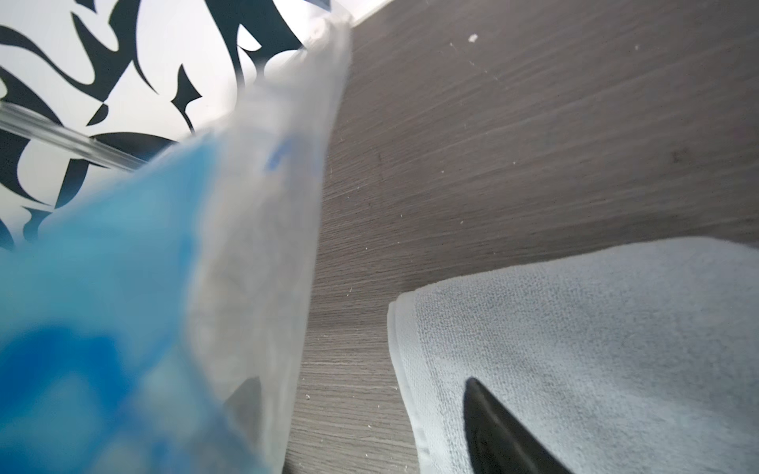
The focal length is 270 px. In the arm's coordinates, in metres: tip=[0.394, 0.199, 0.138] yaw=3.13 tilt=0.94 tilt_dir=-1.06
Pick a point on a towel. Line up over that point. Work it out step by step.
Towel: at (610, 343)
Where the gripper would land: (440, 368)
Gap right in the image ~ 0.081 m
Gap up in the image ~ 0.015 m
Image right, in the arm's axes = (cos(yaw), sin(yaw)) = (cos(3.13), sin(3.13)) = (-1.000, 0.012)
Image up, in the arm's axes = (-sin(yaw), cos(yaw)) = (-0.012, -1.000)
Move = gap right * image right + gap up * image up = 0.081 * (-1.000, 0.012) + 0.015 * (-0.012, -1.000) = (-0.081, -0.014) m
Goal = tip + move = (0.394, 0.199) + (-0.081, -0.014) = (0.313, 0.185) m
Length of the move = sqrt((-0.081)**2 + (-0.014)**2) = 0.082 m
Already lined up (within 0.02 m)? 0.082 >= 0.02, so no
